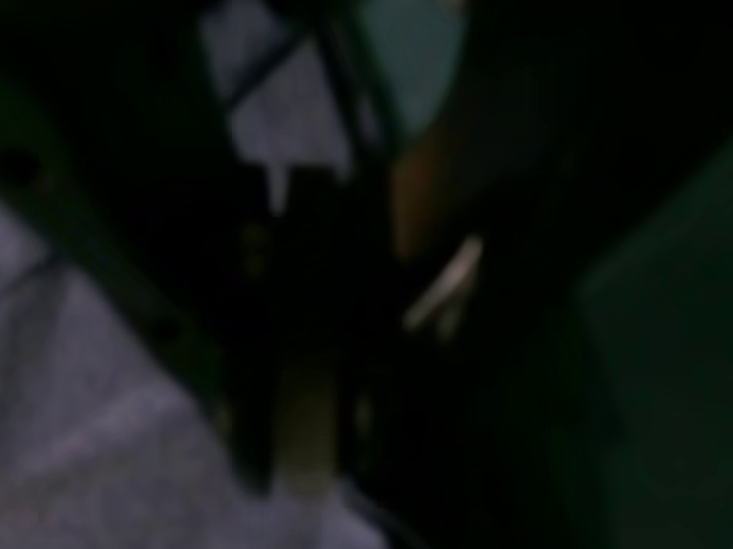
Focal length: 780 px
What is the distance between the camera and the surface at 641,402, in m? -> ~0.117 metres
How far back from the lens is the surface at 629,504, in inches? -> ~4.4 inches
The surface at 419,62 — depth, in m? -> ~0.159 metres
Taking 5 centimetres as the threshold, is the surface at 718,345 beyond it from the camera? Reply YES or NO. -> YES
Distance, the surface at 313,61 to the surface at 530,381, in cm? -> ~8.3 centimetres
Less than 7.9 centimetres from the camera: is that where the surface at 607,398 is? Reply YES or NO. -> NO
